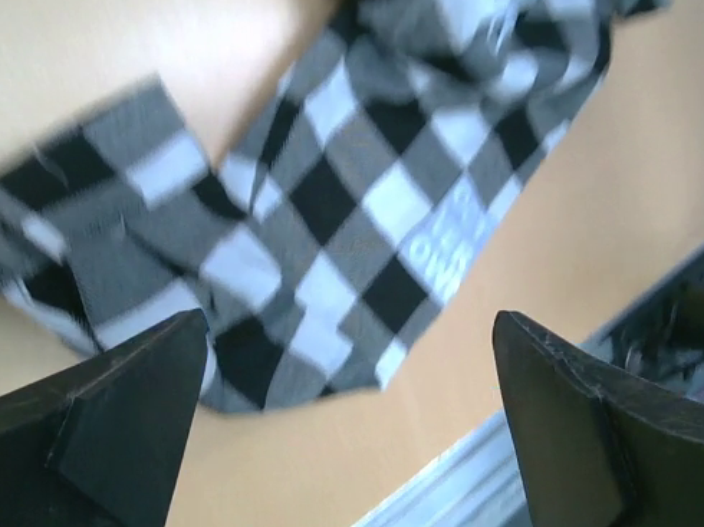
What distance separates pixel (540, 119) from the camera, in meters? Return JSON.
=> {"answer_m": 0.371}
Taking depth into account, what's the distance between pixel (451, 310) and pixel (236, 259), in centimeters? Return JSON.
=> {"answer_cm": 15.9}
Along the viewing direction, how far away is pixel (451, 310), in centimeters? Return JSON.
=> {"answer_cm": 36.6}
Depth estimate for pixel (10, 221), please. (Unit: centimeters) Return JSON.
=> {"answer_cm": 21.7}
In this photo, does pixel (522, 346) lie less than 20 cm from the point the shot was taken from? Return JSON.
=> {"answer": true}
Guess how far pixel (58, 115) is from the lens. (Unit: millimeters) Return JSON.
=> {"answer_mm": 229}
